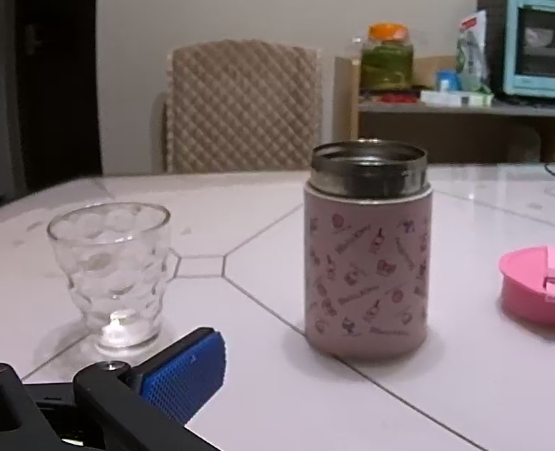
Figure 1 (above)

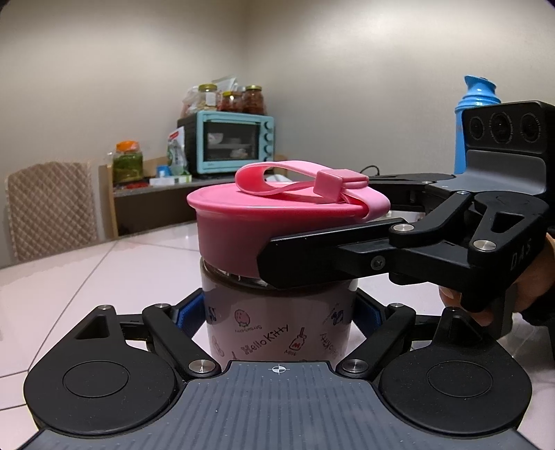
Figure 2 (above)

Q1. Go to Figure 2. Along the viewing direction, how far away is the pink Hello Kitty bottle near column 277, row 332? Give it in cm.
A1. 9 centimeters

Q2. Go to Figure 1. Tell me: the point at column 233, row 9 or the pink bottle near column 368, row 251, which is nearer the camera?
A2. the pink bottle near column 368, row 251

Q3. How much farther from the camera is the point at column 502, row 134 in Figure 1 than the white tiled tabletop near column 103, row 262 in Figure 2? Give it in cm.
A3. 109 centimeters

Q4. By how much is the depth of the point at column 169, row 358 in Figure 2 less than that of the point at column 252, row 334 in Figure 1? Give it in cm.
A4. 30 centimeters

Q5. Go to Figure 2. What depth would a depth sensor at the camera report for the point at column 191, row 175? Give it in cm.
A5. 111 centimeters

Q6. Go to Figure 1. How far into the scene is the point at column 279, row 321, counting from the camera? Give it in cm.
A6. 38 centimeters

